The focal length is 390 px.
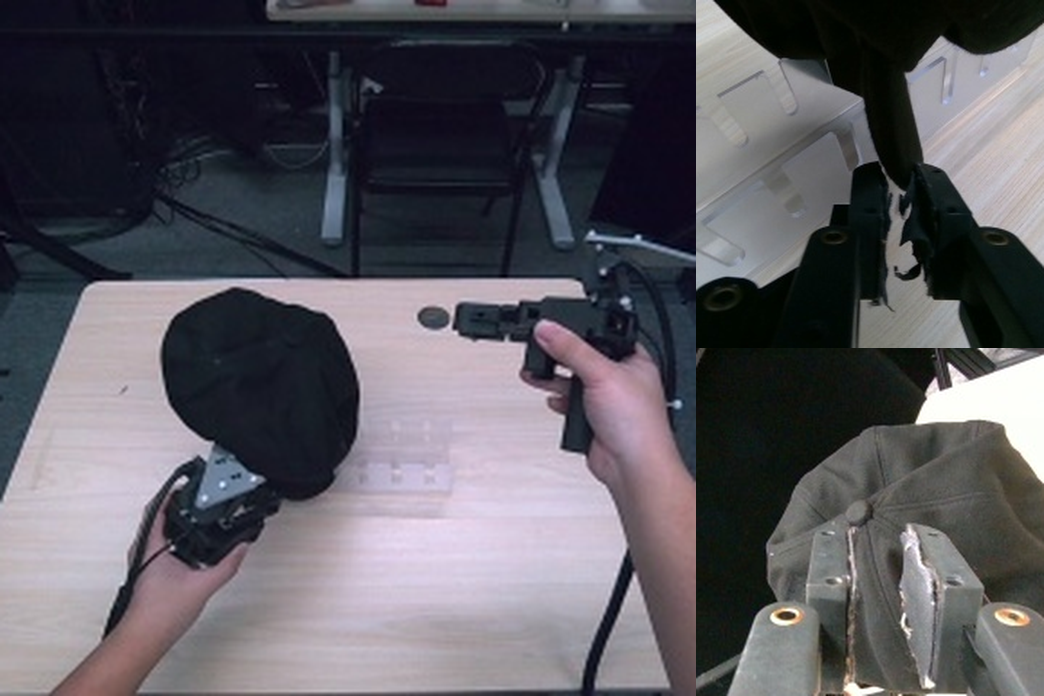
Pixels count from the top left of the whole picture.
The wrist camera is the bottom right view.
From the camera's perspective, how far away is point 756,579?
4.107ft

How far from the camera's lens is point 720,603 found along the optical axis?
1201 mm

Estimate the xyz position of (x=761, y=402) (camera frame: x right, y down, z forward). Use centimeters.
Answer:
(-32.9, -36.2, 117.6)

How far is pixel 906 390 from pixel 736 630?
3.332 ft

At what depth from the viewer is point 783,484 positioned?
1.250 m

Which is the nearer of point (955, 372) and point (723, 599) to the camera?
point (723, 599)

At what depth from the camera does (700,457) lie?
1108 millimetres

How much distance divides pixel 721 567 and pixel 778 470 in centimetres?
35.3

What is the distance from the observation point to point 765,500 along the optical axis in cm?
122.7

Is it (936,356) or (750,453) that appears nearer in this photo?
(750,453)

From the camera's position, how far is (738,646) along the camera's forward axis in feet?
4.111

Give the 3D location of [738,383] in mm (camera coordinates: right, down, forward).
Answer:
(-387, -408, 1132)

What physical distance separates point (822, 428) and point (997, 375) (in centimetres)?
76.9

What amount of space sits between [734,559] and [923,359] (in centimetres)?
111.4

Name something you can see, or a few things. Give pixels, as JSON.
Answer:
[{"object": "cap", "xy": [947, 484]}]

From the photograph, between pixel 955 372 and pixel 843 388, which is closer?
pixel 843 388

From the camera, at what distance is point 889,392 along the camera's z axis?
1402 mm

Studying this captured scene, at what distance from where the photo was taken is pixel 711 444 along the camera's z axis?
1.119 m
